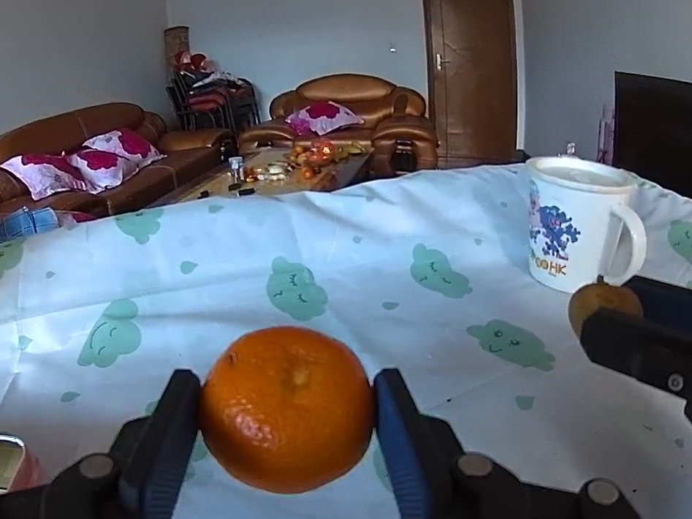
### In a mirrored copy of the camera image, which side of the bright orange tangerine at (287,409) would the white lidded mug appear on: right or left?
left

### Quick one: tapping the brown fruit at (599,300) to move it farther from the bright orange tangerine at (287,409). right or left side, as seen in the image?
left

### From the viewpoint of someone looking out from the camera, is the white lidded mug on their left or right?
right

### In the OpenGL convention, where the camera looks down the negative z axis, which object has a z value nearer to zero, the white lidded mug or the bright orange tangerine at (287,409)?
the bright orange tangerine

